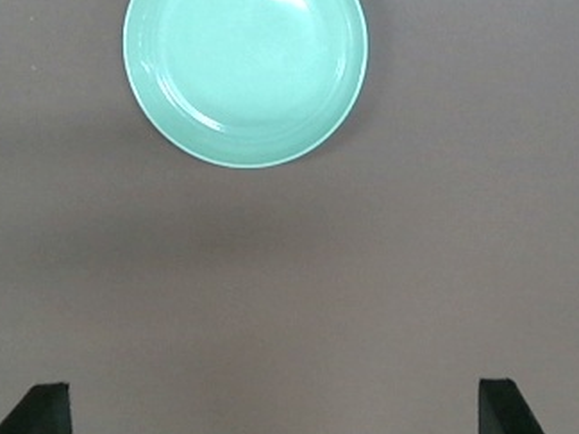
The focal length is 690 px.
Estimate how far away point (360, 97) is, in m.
0.59
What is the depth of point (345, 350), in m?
0.63
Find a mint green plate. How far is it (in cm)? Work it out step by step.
Position in the image: (247, 33)
Opposite edges: (124, 44), (365, 44)
Size in the image = 365 - 124 = 241 px
Actual size: about 19.6 cm
Distance = focal length * actual size / size in the image = 690 * 19.6 / 241 = 56.1 cm
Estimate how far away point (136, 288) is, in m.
0.63
